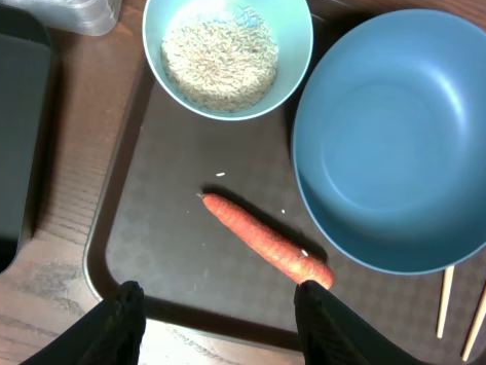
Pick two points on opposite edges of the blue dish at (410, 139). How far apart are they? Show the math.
Actual span ~ 19.9 cm
Edge pixels: (353, 259), (471, 23)
Span in pixels = sqrt((471 - 353)**2 + (259 - 23)**2) = 264 px
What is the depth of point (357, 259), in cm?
25.2
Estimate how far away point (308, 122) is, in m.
0.273
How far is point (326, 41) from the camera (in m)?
0.287
